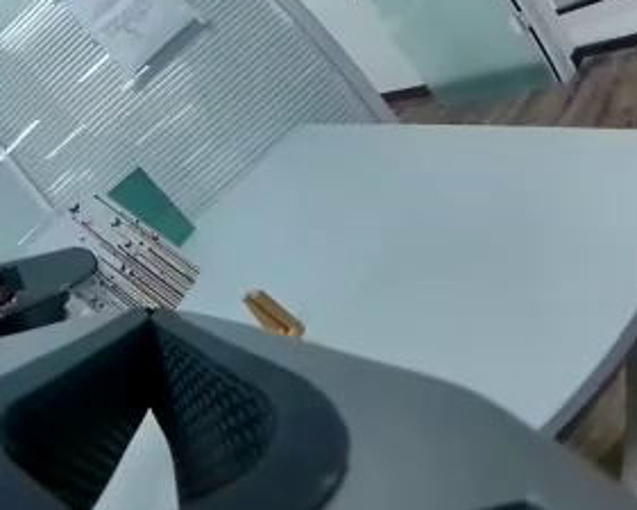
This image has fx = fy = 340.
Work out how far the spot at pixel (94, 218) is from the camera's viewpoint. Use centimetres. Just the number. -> 26.4
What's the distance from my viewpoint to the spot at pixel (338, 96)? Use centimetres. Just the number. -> 116.8
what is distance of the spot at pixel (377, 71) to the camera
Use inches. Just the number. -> 94.6
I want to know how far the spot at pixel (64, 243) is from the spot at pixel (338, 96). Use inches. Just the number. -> 43.9
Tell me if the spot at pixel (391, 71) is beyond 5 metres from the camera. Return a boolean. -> false
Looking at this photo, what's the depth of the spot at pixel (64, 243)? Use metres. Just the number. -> 0.243
